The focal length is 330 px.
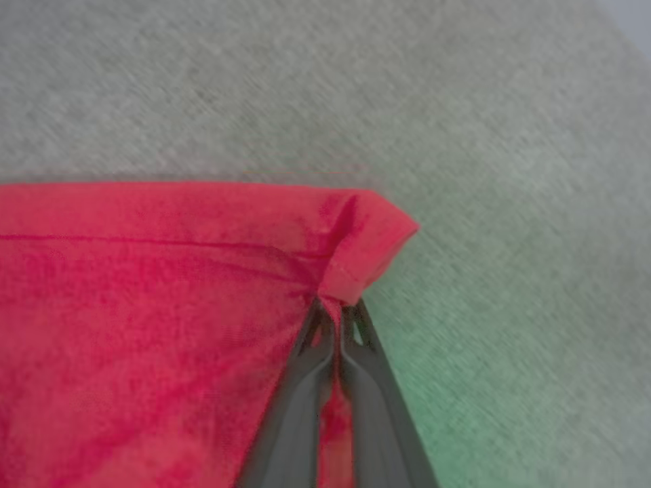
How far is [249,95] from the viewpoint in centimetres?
10.4

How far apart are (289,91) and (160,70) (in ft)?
0.133

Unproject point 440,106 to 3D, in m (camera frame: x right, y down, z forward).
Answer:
(0.038, -0.045, 0.110)

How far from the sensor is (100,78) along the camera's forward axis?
10.1 centimetres

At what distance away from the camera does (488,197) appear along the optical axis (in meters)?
0.109

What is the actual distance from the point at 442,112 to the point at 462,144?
1.3cm

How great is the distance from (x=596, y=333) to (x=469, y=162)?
0.074m

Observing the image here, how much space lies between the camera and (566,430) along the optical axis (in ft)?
0.367

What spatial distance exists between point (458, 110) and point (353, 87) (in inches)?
1.42

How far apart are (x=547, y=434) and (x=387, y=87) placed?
128 millimetres

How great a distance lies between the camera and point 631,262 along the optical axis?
114 millimetres

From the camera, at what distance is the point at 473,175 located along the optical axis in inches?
4.30

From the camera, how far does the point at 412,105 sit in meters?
0.109

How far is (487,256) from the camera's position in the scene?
10.8 centimetres

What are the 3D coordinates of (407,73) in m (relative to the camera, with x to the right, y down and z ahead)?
(0.027, -0.056, 0.109)

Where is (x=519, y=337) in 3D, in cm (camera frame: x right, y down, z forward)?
(6.3, 3.1, 10.8)

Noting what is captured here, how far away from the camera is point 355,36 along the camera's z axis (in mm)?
108
